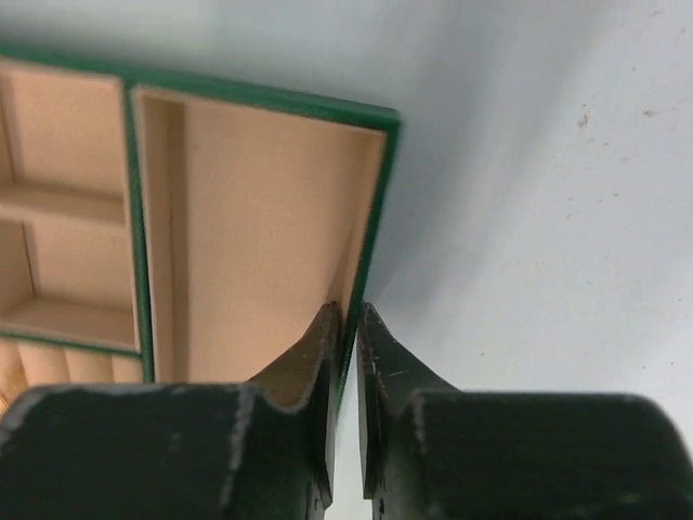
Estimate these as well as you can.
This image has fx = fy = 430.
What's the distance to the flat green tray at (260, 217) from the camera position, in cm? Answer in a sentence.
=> The flat green tray at (260, 217) appears at a camera distance of 14.1 cm.
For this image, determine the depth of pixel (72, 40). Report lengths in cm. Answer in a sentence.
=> Pixel (72, 40) has a depth from the camera of 11.7 cm.
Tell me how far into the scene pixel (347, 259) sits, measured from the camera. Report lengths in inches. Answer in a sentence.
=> Seen from the camera, pixel (347, 259) lies at a depth of 5.8 in.
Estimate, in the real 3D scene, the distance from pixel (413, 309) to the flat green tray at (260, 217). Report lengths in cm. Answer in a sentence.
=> Pixel (413, 309) and the flat green tray at (260, 217) sit about 6.3 cm from each other.
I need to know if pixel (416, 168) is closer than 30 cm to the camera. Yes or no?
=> yes
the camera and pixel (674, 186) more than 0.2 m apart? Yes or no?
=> no
